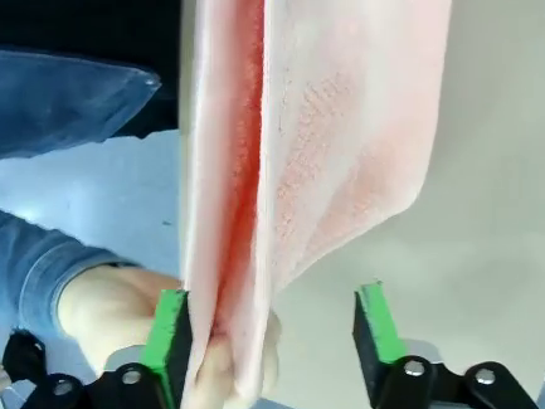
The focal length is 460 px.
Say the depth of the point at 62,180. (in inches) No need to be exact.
approximately 83 inches
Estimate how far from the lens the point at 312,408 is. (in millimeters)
approximately 712 millimeters
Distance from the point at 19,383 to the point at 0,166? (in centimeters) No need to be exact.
approximately 168 centimeters
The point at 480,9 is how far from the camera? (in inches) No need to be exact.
approximately 18 inches
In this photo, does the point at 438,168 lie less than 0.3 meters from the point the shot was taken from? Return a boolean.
false
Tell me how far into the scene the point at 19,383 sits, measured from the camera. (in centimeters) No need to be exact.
approximately 289 centimeters
